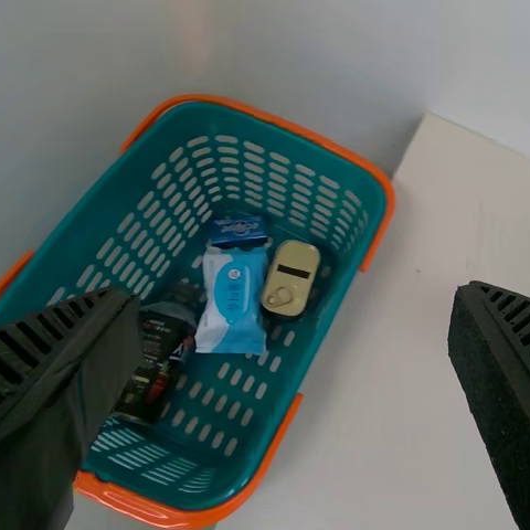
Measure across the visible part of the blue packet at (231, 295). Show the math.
Physical size ≈ 13.7 cm
Edges: (230, 352), (233, 248)
Apparent size = √((233 - 230)² + (352 - 248)²) = 104 px
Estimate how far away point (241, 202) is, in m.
0.61
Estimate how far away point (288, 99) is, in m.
0.65
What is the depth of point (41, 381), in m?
0.08
